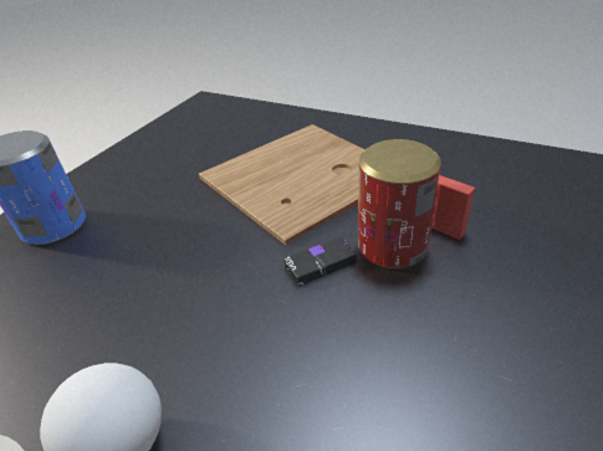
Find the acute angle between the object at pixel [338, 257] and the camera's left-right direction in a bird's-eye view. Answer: 26 degrees
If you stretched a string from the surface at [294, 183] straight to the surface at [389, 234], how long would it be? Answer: 18.9 centimeters
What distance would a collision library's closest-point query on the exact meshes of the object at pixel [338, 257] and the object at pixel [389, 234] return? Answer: 0.9 centimeters
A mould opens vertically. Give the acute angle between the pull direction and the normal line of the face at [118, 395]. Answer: 35 degrees
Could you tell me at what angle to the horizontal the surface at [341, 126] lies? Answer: 0 degrees
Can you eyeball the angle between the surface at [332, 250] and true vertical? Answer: 90 degrees
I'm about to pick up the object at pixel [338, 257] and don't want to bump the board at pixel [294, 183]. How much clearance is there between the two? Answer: 3.0 centimeters
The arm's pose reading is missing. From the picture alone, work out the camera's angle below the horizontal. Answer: 38 degrees
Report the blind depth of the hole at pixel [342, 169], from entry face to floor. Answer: 0.6 centimeters
